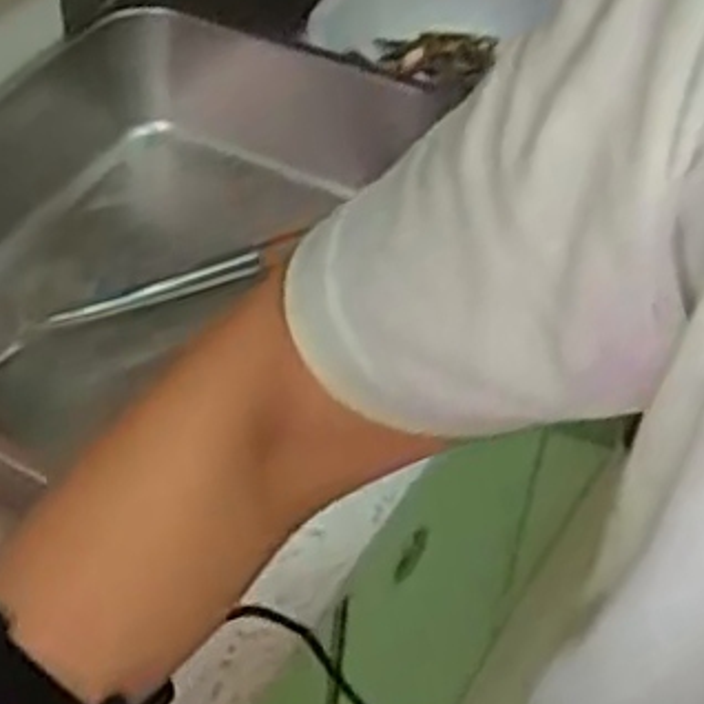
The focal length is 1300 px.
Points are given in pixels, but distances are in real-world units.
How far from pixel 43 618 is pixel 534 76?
0.219m

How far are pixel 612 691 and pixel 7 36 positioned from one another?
63.3cm

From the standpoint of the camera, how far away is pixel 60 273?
2.801 ft

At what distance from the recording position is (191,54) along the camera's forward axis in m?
0.946

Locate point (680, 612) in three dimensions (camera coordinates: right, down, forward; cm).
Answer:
(7.3, 5.9, 31.2)

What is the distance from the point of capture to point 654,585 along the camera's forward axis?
0.318m

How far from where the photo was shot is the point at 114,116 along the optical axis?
92.0 cm

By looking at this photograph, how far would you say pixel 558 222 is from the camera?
320 millimetres

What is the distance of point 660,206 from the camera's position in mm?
304

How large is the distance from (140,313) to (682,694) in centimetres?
53.5

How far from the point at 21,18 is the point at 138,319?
8.58 inches

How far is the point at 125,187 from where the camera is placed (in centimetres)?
91.1

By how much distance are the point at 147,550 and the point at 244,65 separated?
0.644m

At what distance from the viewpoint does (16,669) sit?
40.0 cm

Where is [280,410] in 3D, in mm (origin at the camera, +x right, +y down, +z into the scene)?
(-23, 18, 412)

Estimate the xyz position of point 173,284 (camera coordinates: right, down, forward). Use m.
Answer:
(-0.112, -0.043, 0.807)

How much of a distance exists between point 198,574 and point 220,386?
0.065 metres

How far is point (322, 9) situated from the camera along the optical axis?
1.220 meters
